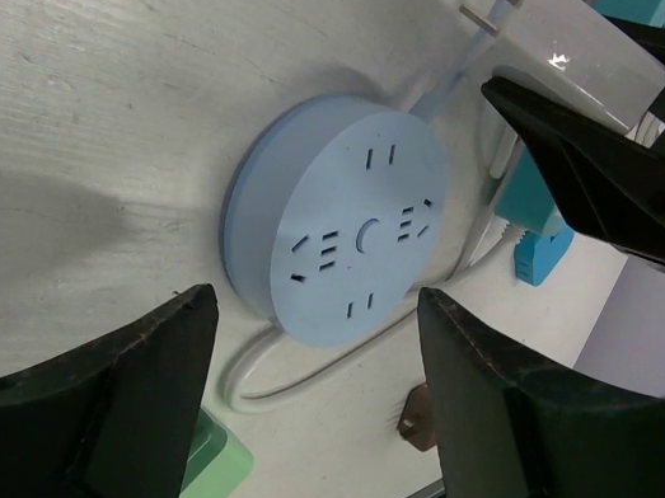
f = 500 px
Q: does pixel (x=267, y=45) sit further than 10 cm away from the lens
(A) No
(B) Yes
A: (B) Yes
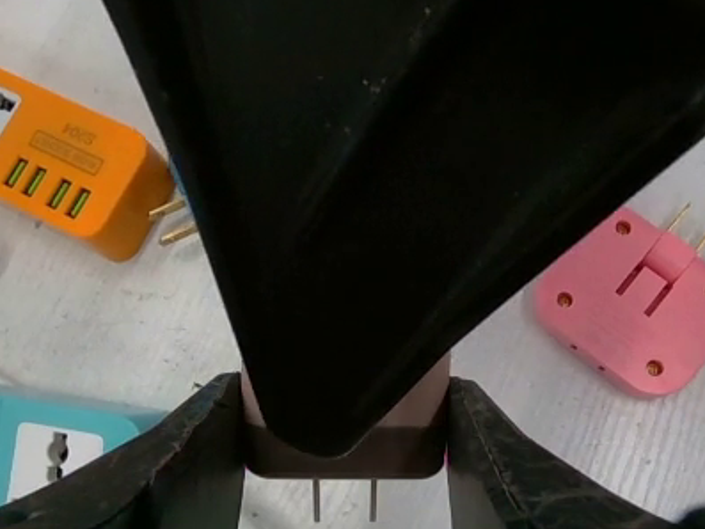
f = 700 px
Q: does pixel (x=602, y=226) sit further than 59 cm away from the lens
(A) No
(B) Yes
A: (A) No
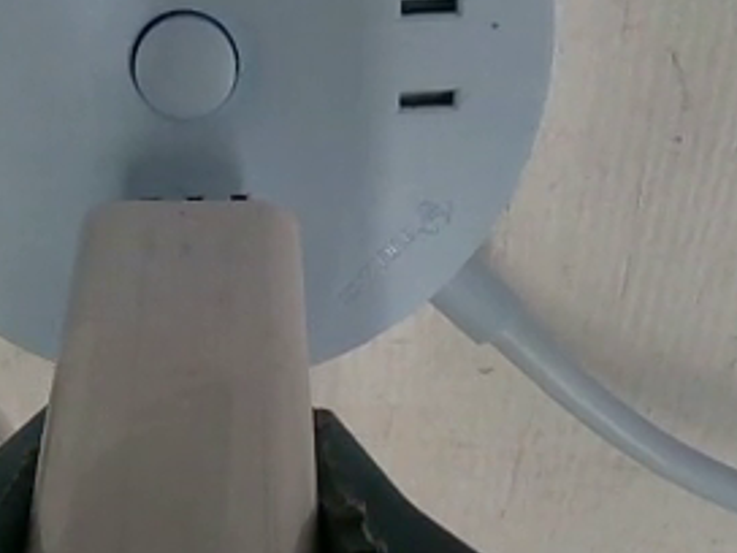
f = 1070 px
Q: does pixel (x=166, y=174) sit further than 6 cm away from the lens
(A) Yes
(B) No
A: (A) Yes
